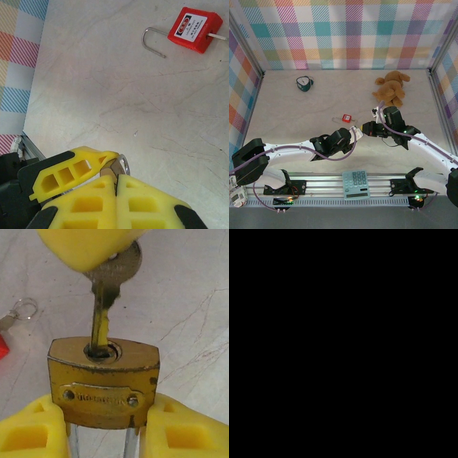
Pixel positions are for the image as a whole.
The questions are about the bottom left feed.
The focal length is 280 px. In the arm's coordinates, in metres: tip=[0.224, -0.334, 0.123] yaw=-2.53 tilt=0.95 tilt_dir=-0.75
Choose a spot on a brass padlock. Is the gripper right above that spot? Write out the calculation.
Brass padlock: pixel (103, 382)
Spot straight below the gripper: (106, 413)
Error right in the picture ≈ 0.007 m
Error up in the picture ≈ 0.005 m
Picture right, in the arm's axes = (cos(yaw), sin(yaw)) = (cos(-2.53), sin(-2.53)) = (-0.819, -0.574)
Picture up, in the arm's axes = (-sin(yaw), cos(yaw)) = (0.574, -0.819)
Move = error right × picture right + error up × picture up = 0.007 × (-0.819, -0.574) + 0.005 × (0.574, -0.819) = (-0.003, -0.008) m
Goal = tip + move = (0.224, -0.334) + (-0.003, -0.008) = (0.221, -0.342) m
Length of the move = √((-0.003)² + (-0.008)²) = 0.009 m
Lined up (within 0.02 m)? 0.009 < 0.02, so yes
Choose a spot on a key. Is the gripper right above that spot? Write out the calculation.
Key: pixel (111, 277)
Spot straight below the gripper: (106, 413)
Error right in the picture ≈ 0.014 m
Error up in the picture ≈ 0.027 m
Picture right, in the arm's axes = (cos(yaw), sin(yaw)) = (cos(-2.53), sin(-2.53)) = (-0.819, -0.574)
Picture up, in the arm's axes = (-sin(yaw), cos(yaw)) = (0.574, -0.819)
Move = error right × picture right + error up × picture up = 0.014 × (-0.819, -0.574) + 0.027 × (0.574, -0.819) = (0.004, -0.030) m
Goal = tip + move = (0.224, -0.334) + (0.004, -0.030) = (0.228, -0.364) m
Length of the move = √(0.004² + (-0.030)²) = 0.030 m
Lined up (within 0.02 m)? 0.030 ≥ 0.02, so no
